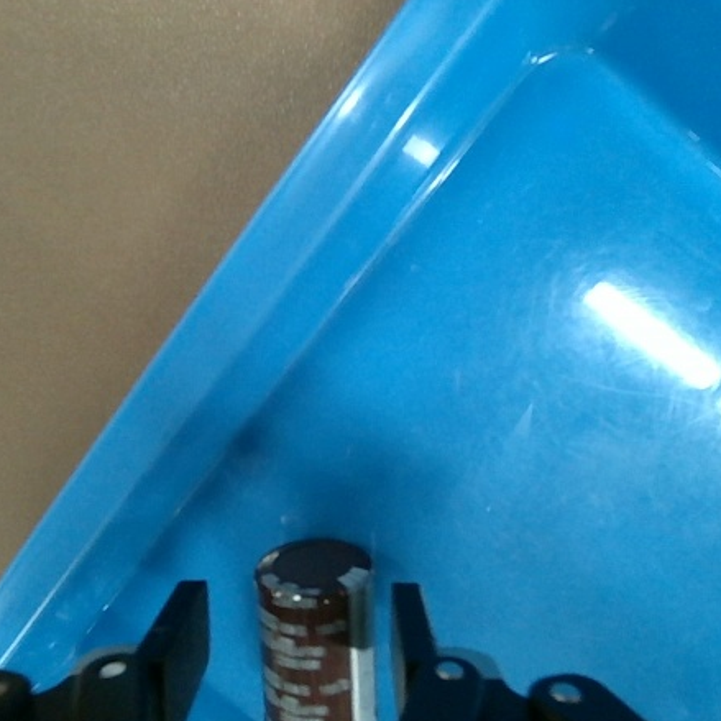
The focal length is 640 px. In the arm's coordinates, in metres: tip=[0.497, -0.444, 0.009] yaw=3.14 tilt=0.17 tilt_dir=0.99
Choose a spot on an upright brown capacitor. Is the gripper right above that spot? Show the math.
Upright brown capacitor: pixel (314, 646)
Where the gripper would land: (297, 638)
Error right in the picture ≈ 0.007 m
Error up in the picture ≈ 0.009 m
Picture right, in the arm's axes = (cos(yaw), sin(yaw)) = (cos(3.14), sin(3.14)) = (-1.000, 0.002)
Picture up, in the arm's axes = (-sin(yaw), cos(yaw)) = (-0.002, -1.000)
Move = error right * picture right + error up * picture up = 0.007 * (-1.000, 0.002) + 0.009 * (-0.002, -1.000) = (-0.007, -0.009) m
Goal = tip + move = (0.497, -0.444) + (-0.007, -0.009) = (0.490, -0.453) m
Length of the move = sqrt((-0.007)^2 + (-0.009)^2) = 0.011 m
Lined up (within 0.02 m)? 0.011 < 0.02, so yes
